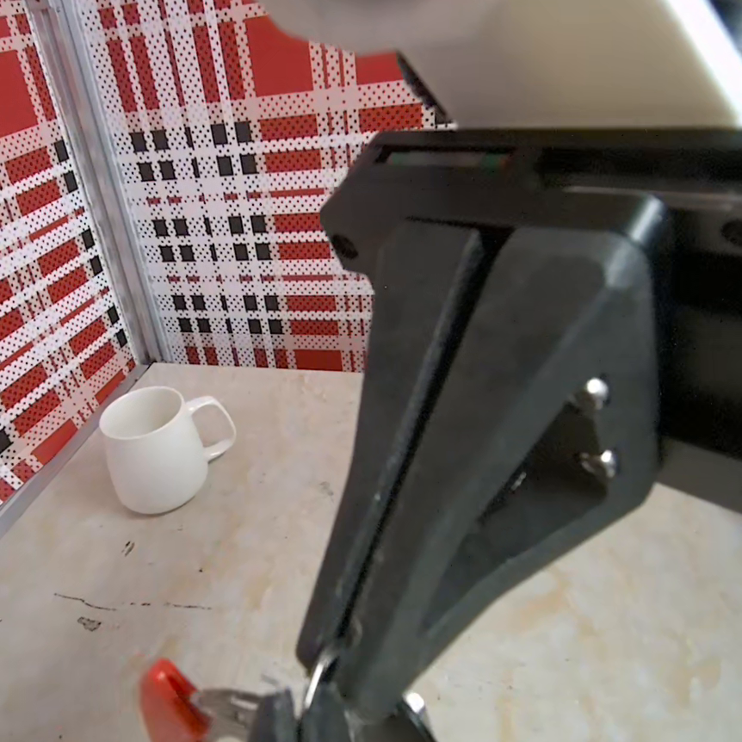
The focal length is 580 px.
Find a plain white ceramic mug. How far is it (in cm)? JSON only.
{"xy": [157, 449], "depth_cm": 52.8}
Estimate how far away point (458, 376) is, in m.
0.10
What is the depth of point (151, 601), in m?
0.48
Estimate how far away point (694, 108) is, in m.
0.09
